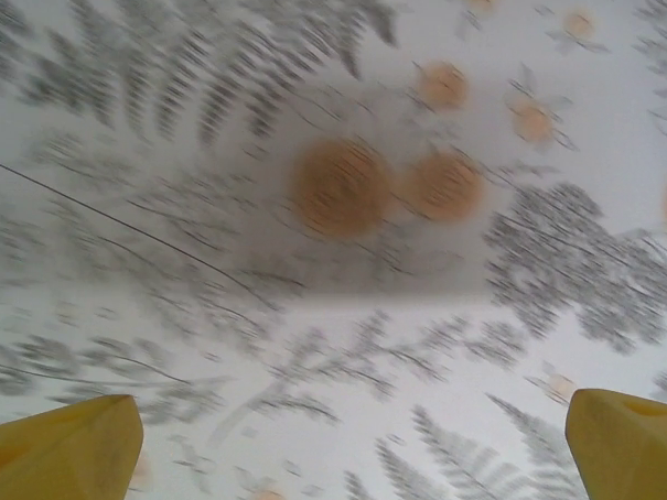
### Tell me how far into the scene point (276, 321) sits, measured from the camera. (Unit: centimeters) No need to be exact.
About 17 centimeters

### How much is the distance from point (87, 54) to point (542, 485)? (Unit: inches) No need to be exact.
About 10 inches

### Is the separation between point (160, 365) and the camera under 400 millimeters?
Yes

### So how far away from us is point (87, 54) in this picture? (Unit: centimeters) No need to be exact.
About 18 centimeters

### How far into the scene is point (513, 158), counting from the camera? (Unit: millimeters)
About 166 millimeters

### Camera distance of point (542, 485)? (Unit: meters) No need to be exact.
About 0.16 meters

